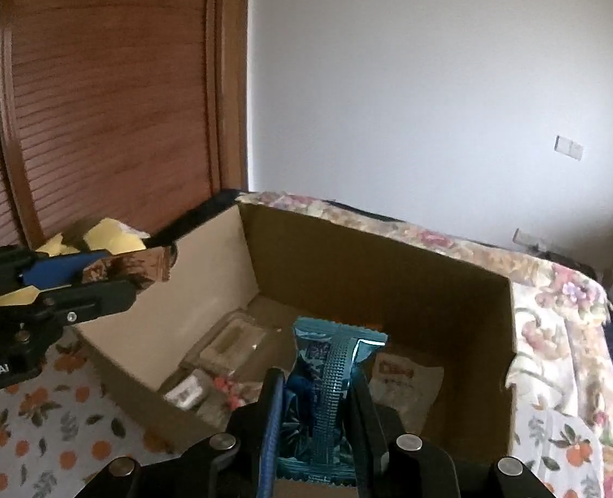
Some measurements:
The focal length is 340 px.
What's the range from the camera to the point at (552, 186)? Seen from the camera, the point at (552, 186) lies at a depth of 146.8 centimetres.
What is the true 3D distance from the point at (142, 258) to the point at (552, 186)? The distance separating the point at (142, 258) and the point at (552, 186) is roughly 197.7 centimetres.
What's the distance from my viewpoint to the point at (536, 383)? The depth of the point at (536, 383) is 59.7 centimetres.
Estimate, in the real 3D scene, the distance from the point at (179, 298) to the point at (460, 112). The point at (460, 112) lies at a distance from the point at (179, 298) of about 176.3 centimetres.
Which is nearest the camera out of the point at (142, 258) and the point at (179, 298)? Checking the point at (142, 258) against the point at (179, 298), the one with less depth is the point at (142, 258).
What's the depth to the point at (320, 85)? The point at (320, 85) has a depth from the camera of 185.0 centimetres.
How far is the point at (140, 167) from me, looking through this camera? The point at (140, 167) appears at a camera distance of 86.8 centimetres.
